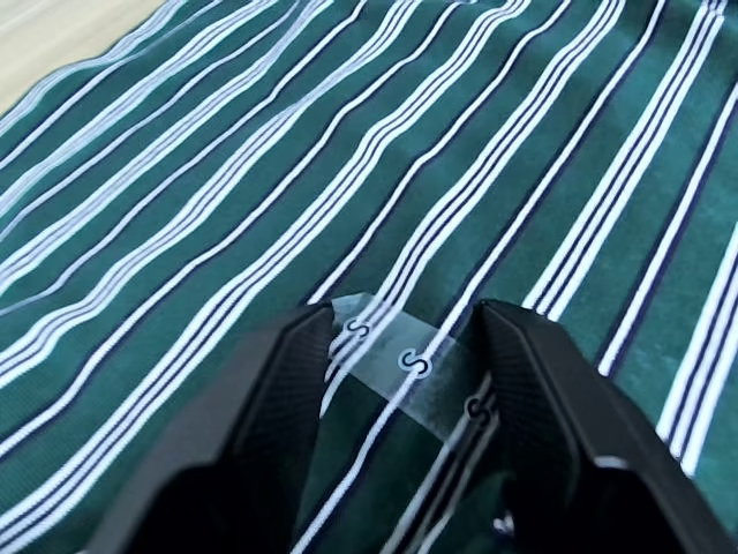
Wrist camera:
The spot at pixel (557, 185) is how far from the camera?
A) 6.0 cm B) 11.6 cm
B
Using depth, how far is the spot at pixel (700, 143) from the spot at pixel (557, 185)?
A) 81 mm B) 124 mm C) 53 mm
C
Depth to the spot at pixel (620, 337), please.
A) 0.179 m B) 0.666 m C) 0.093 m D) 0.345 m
C
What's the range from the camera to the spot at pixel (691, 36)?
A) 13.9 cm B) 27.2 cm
A
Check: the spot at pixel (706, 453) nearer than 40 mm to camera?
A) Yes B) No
B
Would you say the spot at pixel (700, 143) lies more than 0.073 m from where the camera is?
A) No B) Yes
B
